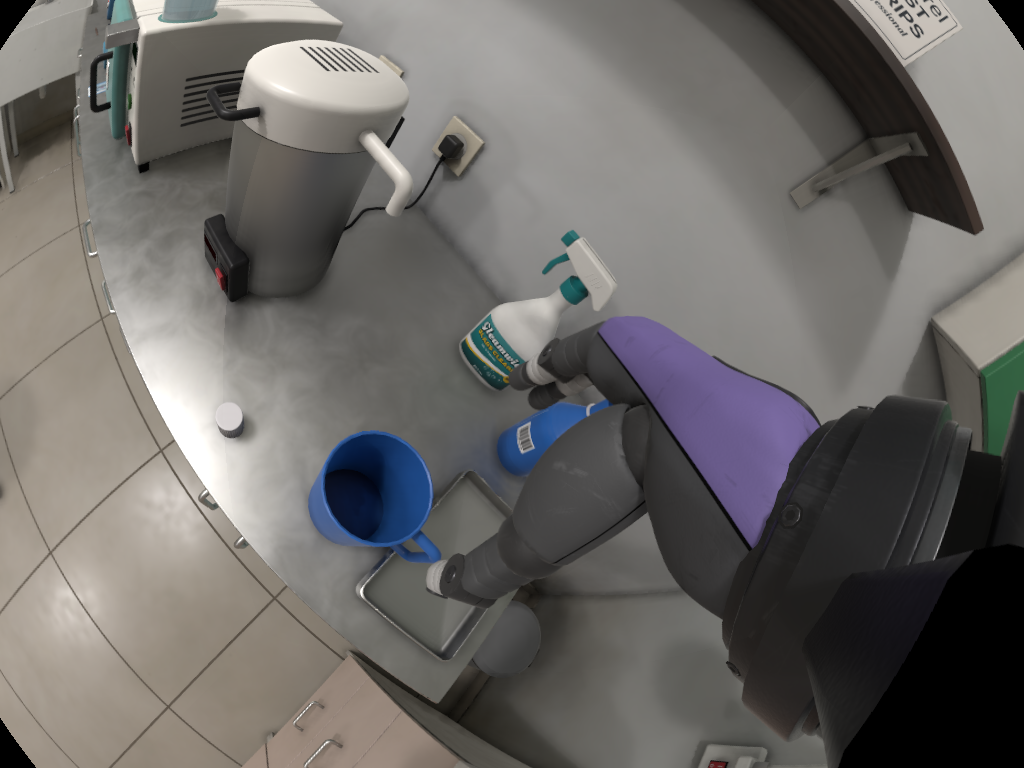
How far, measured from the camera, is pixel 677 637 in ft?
2.469

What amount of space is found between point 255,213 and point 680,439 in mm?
428

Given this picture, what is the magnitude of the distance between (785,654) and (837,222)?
0.565 metres

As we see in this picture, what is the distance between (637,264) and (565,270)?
0.125 metres

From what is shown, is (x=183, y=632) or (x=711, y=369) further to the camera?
(x=183, y=632)

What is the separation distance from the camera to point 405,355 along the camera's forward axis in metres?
0.518

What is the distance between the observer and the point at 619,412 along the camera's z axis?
85 millimetres

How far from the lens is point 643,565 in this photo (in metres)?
0.912

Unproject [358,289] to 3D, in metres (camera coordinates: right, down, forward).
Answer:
(-0.232, -0.143, 0.512)

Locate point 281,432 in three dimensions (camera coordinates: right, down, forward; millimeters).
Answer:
(-268, 56, 369)

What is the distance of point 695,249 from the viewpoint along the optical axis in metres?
0.467

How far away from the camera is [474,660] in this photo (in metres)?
0.815

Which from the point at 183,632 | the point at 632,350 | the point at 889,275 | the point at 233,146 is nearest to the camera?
the point at 632,350

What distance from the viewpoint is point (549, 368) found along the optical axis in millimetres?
167

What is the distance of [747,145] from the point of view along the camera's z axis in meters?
0.347

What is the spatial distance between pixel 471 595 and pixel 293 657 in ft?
4.054

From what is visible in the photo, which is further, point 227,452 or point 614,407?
point 227,452

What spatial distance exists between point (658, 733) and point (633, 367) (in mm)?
958

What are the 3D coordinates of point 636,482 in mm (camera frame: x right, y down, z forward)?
(28, 22, 77)

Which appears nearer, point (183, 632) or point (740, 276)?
point (740, 276)

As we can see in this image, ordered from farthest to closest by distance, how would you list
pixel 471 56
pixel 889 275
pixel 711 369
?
pixel 471 56
pixel 889 275
pixel 711 369

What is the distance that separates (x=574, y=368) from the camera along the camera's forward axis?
0.152m

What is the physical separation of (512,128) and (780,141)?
0.406 m
